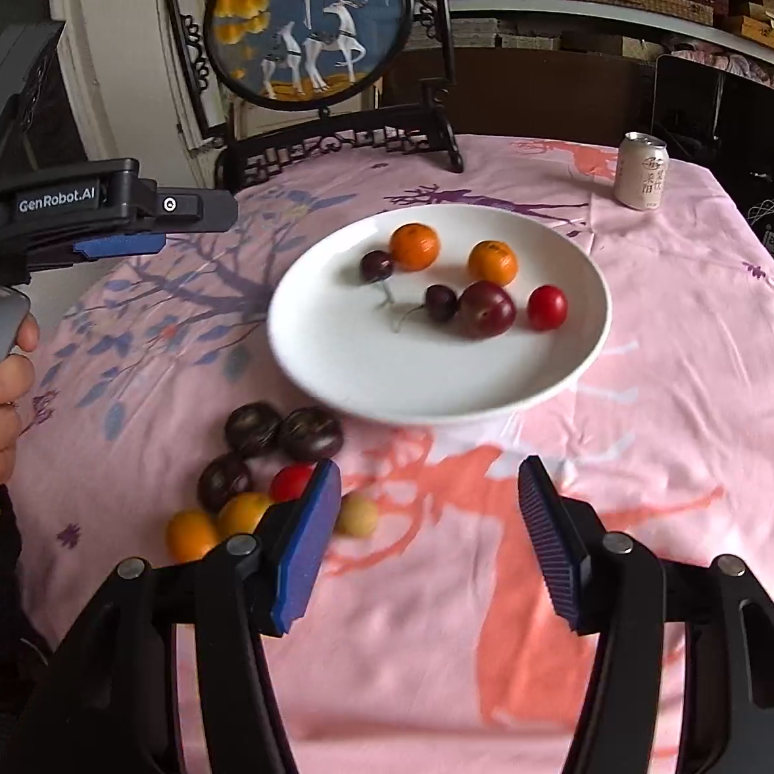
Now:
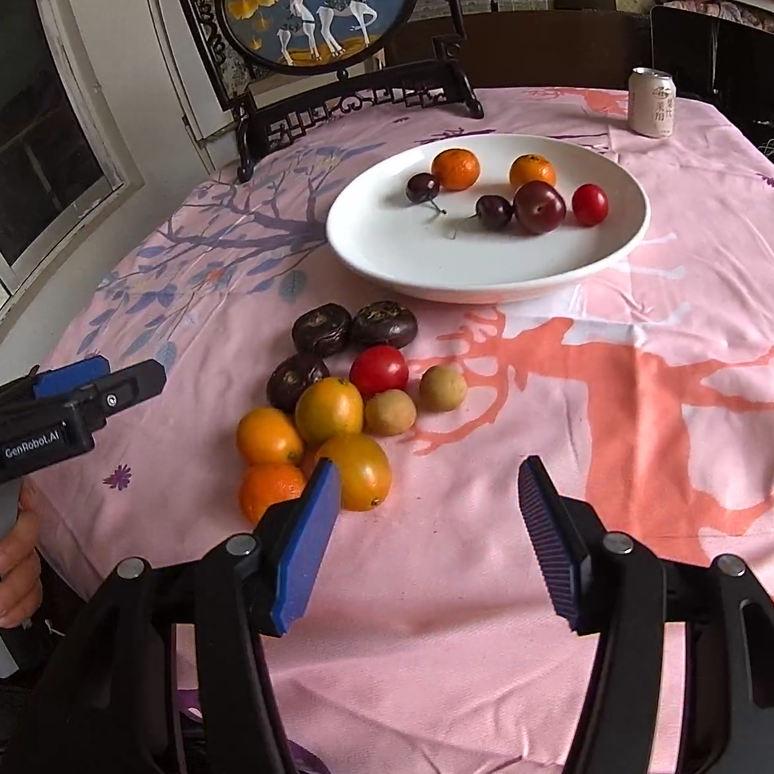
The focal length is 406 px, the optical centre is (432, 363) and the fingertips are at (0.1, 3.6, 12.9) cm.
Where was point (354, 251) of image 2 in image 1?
[293, 343]
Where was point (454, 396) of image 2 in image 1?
[365, 527]
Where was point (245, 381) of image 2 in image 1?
[182, 464]
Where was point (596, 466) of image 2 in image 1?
[494, 613]
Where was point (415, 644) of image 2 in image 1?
[308, 747]
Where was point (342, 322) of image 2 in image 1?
[271, 426]
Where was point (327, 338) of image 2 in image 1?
[255, 442]
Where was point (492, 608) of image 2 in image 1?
[379, 726]
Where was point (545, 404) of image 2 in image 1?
[456, 541]
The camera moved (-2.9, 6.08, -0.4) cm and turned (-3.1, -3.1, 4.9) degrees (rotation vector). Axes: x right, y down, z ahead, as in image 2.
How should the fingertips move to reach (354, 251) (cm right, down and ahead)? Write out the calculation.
Match in image 1: (293, 343)
Lens distortion: small
Corrected for the turn = (293, 343) rotated by (3.1, 3.1, -4.9) degrees = (315, 332)
Disparity in y = 332 − 251 = 81 px
Pixels from centre = 332 − 363 = -31 px
Depth = (focal length × move down − pixels from centre × move ahead) / disparity = (406 × 6.08 − (-31) × (-0.4)) / 81 = (2468.48 − 12.4) / 81 = 2456.08 / 81 = 30.3 cm
Right of the camera ≈ -6.0 cm
Down from the camera ≈ -8.8 cm
From the fingertips = (right, down, depth) − fingertips = (-6.0, -8.8, 30.3) − (0.1, 3.6, 12.9) = (-6.1, -12.4, 17.4) cm
Between the fingers? no
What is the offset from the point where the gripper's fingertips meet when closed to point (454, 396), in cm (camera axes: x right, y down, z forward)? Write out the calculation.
Match in image 1: (365, 527)
Lens distortion: too large to triangulate
Estimated depth ≈ 20.5 cm
Right of the camera = (x − centre x) × depth / focal length = (454 − 432) × 20.5 / 406 = 1.1 cm
Down from the camera = (y − centre y) × depth / focal length = (396 − 363) × 20.5 / 406 = 1.7 cm
From the fingertips = (right, down, depth) − fingertips = (1.1, 1.7, 20.5) − (0.1, 3.6, 12.9) = (1.0, -1.9, 7.6) cm
Between the fingers? no
